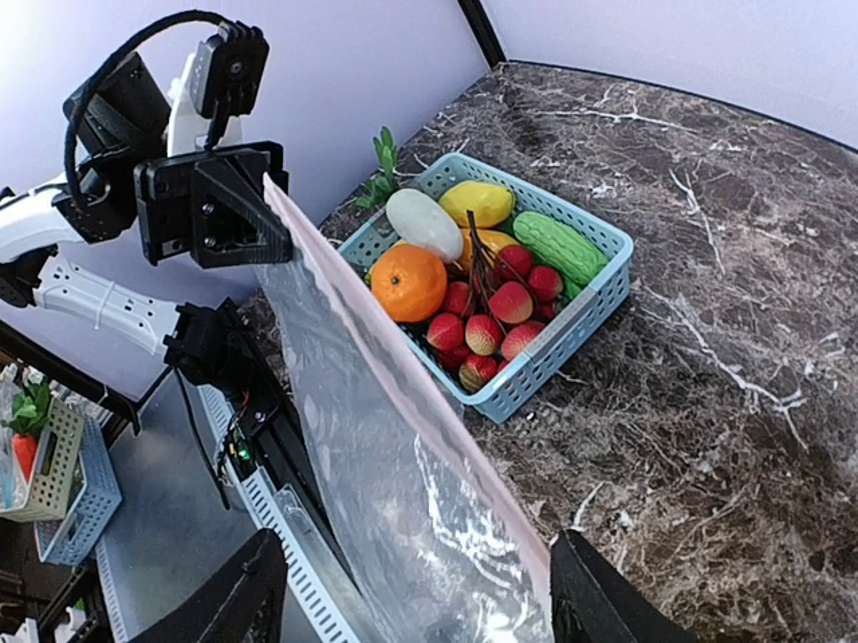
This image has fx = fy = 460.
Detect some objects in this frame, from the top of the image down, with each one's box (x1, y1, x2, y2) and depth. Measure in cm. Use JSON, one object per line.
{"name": "light blue plastic basket", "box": [339, 153, 633, 423], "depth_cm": 39.8}
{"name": "green cucumber", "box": [513, 212, 609, 297], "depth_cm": 42.7}
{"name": "orange fruit", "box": [457, 229, 520, 272], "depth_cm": 48.8}
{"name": "orange fruit", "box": [371, 245, 448, 323], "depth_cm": 41.1}
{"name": "red lychee", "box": [495, 245, 534, 281], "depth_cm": 44.1}
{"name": "red lychee", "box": [527, 265, 563, 303], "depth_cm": 43.3}
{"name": "red lychee", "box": [489, 281, 534, 324], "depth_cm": 40.7}
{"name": "red lychee", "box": [442, 281, 475, 316], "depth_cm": 44.8}
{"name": "red lychee", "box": [534, 301, 558, 322], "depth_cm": 44.7}
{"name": "red lychee", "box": [426, 312, 464, 351], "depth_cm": 42.9}
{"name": "red lychee", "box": [465, 315, 503, 356], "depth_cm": 42.0}
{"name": "red lychee", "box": [501, 320, 546, 362], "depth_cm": 39.3}
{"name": "red lychee", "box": [437, 344, 472, 374], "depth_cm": 46.2}
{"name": "red lychee", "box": [458, 355, 497, 392], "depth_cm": 42.9}
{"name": "beige plastic basket", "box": [0, 399, 84, 522], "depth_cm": 56.7}
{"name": "light blue plastic basket", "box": [35, 419, 122, 567], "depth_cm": 56.5}

